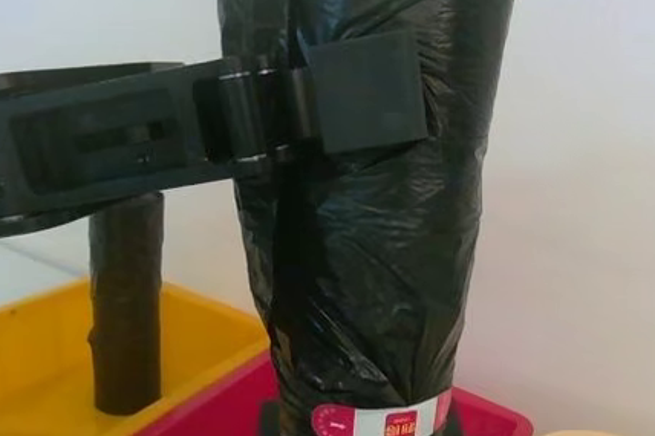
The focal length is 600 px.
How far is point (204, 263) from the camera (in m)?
0.541
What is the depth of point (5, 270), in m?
0.618
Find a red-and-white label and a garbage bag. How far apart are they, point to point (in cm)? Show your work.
Red-and-white label: at (348, 427), depth ≈ 13.1 cm
Garbage bag: at (357, 237), depth ≈ 11.1 cm
Offset in the image plane ≈ 4.0 cm
Depth offset = 13.1 − 11.1 = 2.0 cm
Distance = √(offset in the image plane² + depth offset²) = √(4.0² + 2.0²) = 4.5 cm
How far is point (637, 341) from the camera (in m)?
0.383
